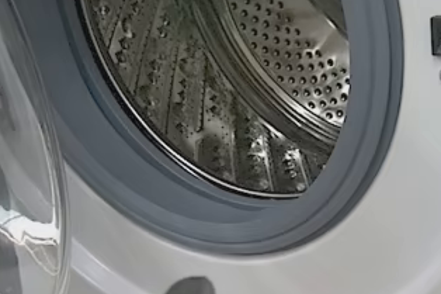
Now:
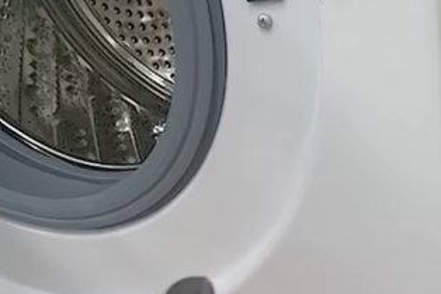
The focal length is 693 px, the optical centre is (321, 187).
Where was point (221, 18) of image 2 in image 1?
[401, 67]
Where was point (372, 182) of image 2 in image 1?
out of view
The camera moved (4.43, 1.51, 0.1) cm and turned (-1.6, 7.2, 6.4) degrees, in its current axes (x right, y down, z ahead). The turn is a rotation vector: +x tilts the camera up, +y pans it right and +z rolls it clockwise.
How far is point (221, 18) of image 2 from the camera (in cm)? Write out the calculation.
Same point in image 1: (401, 67)
Lens distortion: small
With the camera's turn undone = (401, 67) rotated by (1.6, -7.2, -6.4) degrees = (299, 44)
Shift in x = 299 - 221 = 78 px
Pixels from centre = 299 - 321 = -22 px
Depth = (focal length * move right - pixels from centre * move ahead) / shift = (693 * 4.43 - (-22) * 0.1) / 78 = (3069.99 - (-2.2)) / 78 = 3072.19 / 78 = 39.4 cm
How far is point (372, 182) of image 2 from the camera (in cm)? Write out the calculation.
Same point in image 1: out of view, so can't triangulate
Depth by eye ≈ 39.9 cm
